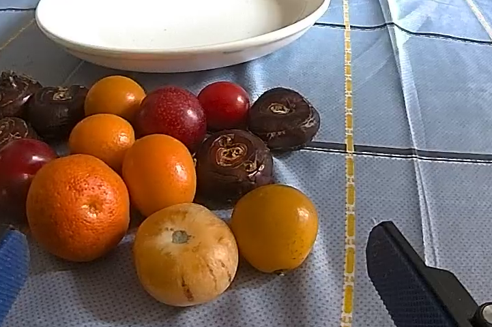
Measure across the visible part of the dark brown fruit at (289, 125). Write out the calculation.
Physical size ≈ 3.8 cm
Edges: (259, 96), (307, 142)
Size in pixels = √((307 − 259)² + (142 − 96)²) = 66 px
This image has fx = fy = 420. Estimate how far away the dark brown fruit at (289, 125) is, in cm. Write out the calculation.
Depth = focal length × physical size ÷ size in pixels = 420 × 3.8 ÷ 66 = 24.2 cm
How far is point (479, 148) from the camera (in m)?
0.217
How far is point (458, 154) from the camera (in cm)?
21.5
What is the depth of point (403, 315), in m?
0.083
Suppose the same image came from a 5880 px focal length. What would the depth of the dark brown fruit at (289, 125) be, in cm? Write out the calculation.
Depth = focal length × physical size ÷ size in pixels = 5880 × 3.8 ÷ 66 = 338.5 cm
